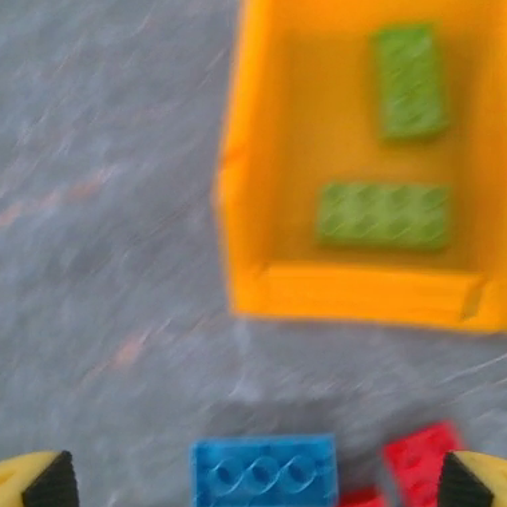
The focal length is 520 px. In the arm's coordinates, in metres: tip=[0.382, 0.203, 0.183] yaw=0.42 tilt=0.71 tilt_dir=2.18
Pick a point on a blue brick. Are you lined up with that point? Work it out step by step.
Blue brick: at (264, 475)
Going straight down, the gripper lands at: (308, 435)
Gap right in the picture ≈ -0.021 m
Gap up in the picture ≈ -0.017 m
Picture right, in the arm's axes = (cos(yaw), sin(yaw)) = (cos(0.42), sin(0.42)) = (0.913, 0.408)
Picture up, in the arm's axes = (-sin(yaw), cos(yaw)) = (-0.408, 0.913)
Move = gap right × picture right + gap up × picture up = -0.021 × (0.913, 0.408) + (-0.017) × (-0.408, 0.913) = (-0.012, -0.024) m
Goal = tip + move = (0.382, 0.203) + (-0.012, -0.024) = (0.370, 0.179) m
Distance to move = √((-0.012)² + (-0.024)²) = 0.027 m
Lined up (within 0.02 m)? 0.027 ≥ 0.02, so no
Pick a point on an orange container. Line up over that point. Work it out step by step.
Orange container: at (357, 290)
Going straight down, the gripper lands at: (308, 435)
Gap right in the picture ≈ 0.024 m
Gap up in the picture ≈ 0.061 m
Picture right, in the arm's axes = (cos(yaw), sin(yaw)) = (cos(0.42), sin(0.42)) = (0.913, 0.408)
Picture up, in the arm's axes = (-sin(yaw), cos(yaw)) = (-0.408, 0.913)
Move = gap right × picture right + gap up × picture up = 0.024 × (0.913, 0.408) + 0.061 × (-0.408, 0.913) = (-0.003, 0.065) m
Goal = tip + move = (0.382, 0.203) + (-0.003, 0.065) = (0.379, 0.268) m
Distance to move = √((-0.003)² + 0.065²) = 0.065 m
Lined up before moving (within 0.02 m)? 0.065 ≥ 0.02, so no
